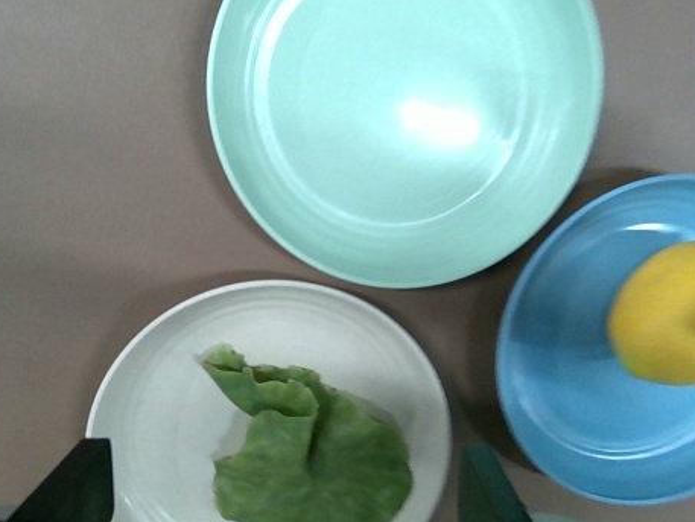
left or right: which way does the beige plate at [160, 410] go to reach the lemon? right
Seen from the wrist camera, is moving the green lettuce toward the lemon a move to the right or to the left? right
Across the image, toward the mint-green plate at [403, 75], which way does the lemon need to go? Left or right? left
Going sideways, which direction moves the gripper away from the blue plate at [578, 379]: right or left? left
